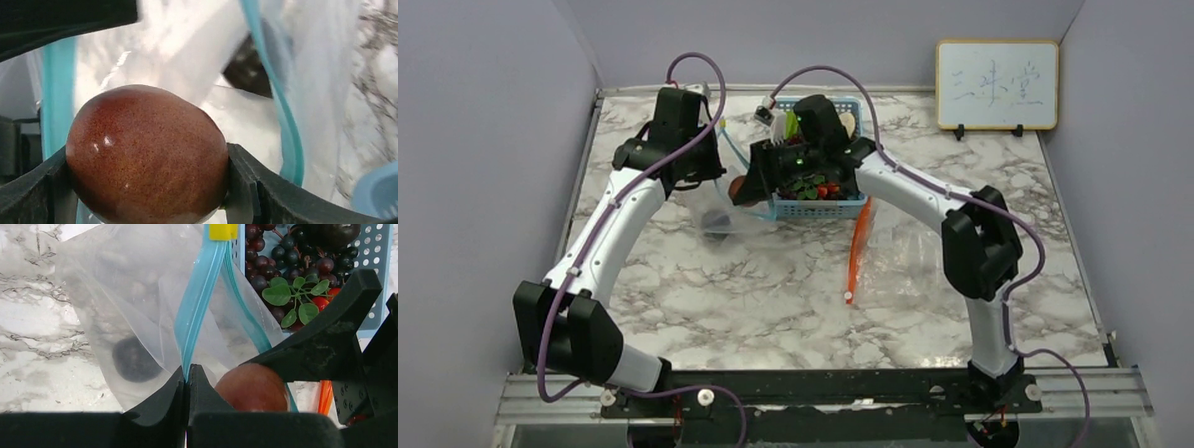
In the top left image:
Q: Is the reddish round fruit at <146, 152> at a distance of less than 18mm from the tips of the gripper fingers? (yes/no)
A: No
